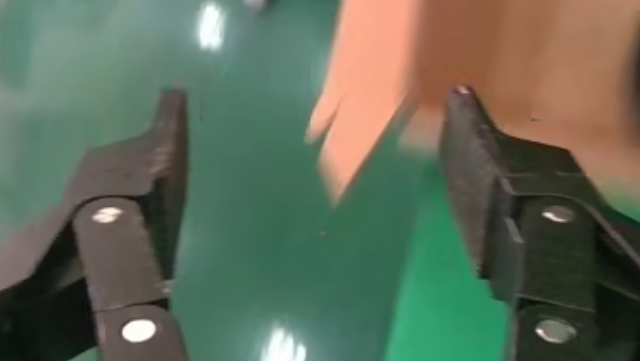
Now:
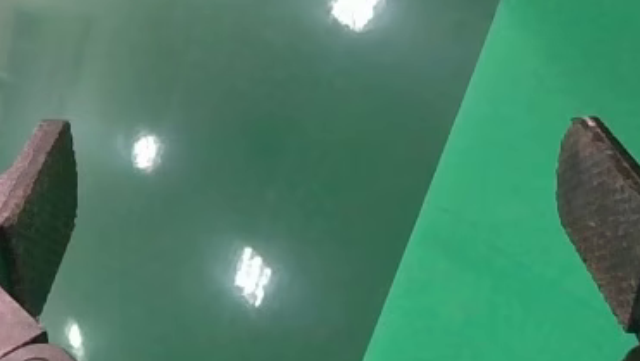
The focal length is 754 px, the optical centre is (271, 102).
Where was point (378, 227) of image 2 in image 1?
[385, 339]
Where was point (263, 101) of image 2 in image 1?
[257, 213]
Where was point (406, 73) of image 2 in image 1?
[392, 180]
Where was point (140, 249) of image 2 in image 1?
out of view
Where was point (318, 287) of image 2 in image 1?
out of view
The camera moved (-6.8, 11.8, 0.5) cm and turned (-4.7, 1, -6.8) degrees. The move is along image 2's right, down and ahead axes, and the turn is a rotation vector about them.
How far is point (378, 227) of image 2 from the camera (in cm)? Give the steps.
Match in image 1: (385, 339)
Lens distortion: small
Corrected for the turn = (385, 339) rotated by (4.7, -1, 6.8) degrees = (345, 283)
Shift in y = 283 - 227 = 56 px
Pixels from centre = 283 - 102 = 181 px
Depth = (focal length × move down - pixels from centre × move ahead) / shift = (754 × 11.8 - 181 × 0.5) / 56 = (8897.2 - 90.5) / 56 = 8806.7 / 56 = 157.3 cm
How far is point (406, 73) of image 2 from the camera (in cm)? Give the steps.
Match in image 1: (392, 180)
Lens distortion: small
Corrected for the turn = (392, 180) rotated by (4.7, -1, 6.8) degrees = (372, 131)
Shift in y = 131 - 73 = 58 px
Pixels from centre = 131 - 102 = 29 px
Depth = (focal length × move down - pixels from centre × move ahead) / shift = (754 × 11.8 - 29 × 0.5) / 58 = (8897.2 - 14.5) / 58 = 8882.7 / 58 = 153.2 cm
